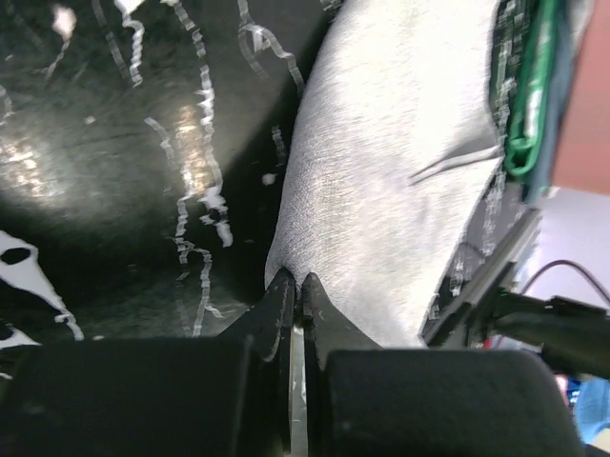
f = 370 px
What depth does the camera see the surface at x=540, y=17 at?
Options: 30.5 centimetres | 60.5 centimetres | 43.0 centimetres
43.0 centimetres
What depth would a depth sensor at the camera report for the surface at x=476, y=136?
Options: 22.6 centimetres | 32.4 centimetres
32.4 centimetres
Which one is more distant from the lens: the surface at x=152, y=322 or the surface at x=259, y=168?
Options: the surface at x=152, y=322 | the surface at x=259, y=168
the surface at x=259, y=168
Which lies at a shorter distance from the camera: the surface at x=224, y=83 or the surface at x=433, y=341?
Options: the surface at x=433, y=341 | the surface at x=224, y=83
the surface at x=224, y=83
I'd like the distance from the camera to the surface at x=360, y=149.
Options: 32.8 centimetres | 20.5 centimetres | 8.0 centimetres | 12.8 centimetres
20.5 centimetres
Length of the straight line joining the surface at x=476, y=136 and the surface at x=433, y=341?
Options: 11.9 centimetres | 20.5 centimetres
20.5 centimetres
